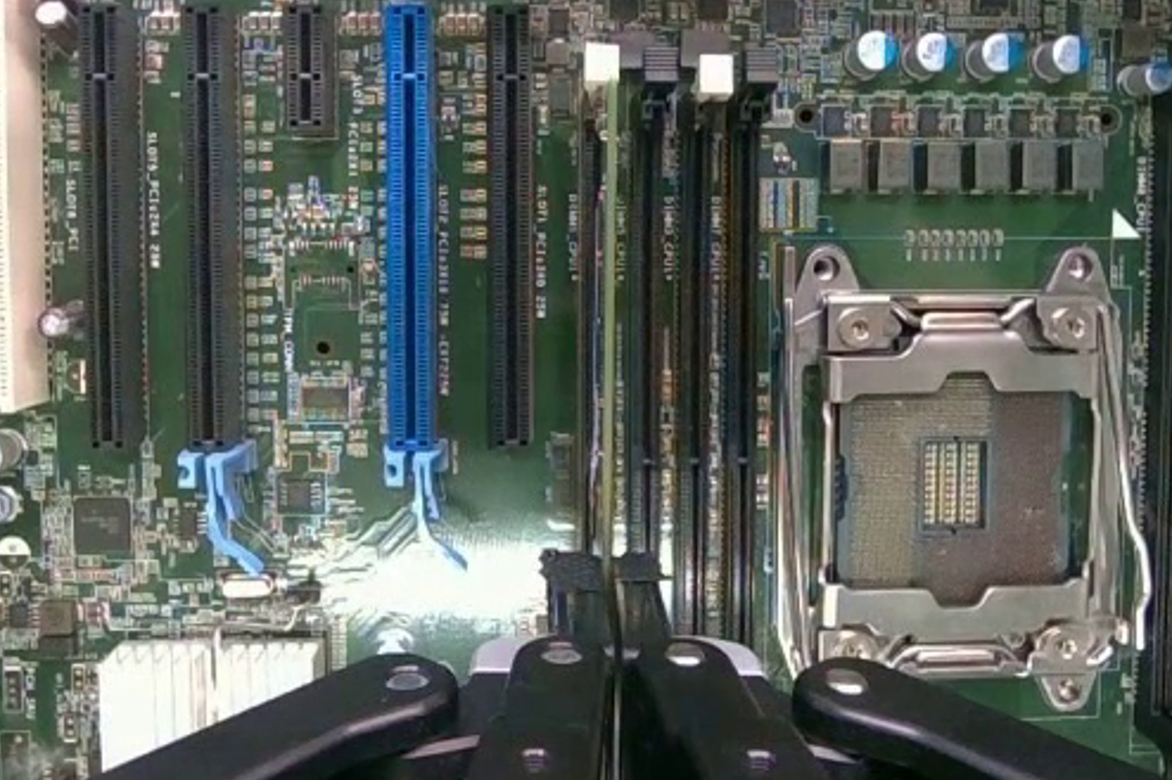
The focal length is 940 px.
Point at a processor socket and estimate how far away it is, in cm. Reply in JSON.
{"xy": [954, 494], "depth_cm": 20.1}
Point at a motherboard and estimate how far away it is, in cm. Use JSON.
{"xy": [390, 207], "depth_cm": 19.0}
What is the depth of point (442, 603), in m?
0.201
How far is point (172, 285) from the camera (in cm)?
19.6
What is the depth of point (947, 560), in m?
0.201
